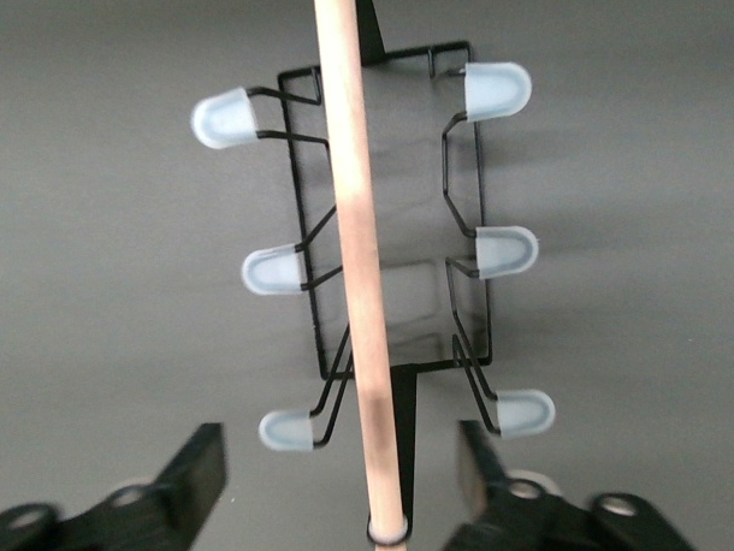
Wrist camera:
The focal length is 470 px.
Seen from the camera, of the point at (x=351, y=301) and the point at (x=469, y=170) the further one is the point at (x=469, y=170).
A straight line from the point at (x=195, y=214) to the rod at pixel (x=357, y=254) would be 23 cm long.
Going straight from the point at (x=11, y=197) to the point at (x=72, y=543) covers 36 cm.
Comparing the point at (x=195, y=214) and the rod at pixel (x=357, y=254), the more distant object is the point at (x=195, y=214).
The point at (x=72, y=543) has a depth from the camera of 10 cm.
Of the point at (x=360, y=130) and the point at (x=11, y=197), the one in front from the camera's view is the point at (x=360, y=130).
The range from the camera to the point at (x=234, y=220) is 35 cm.
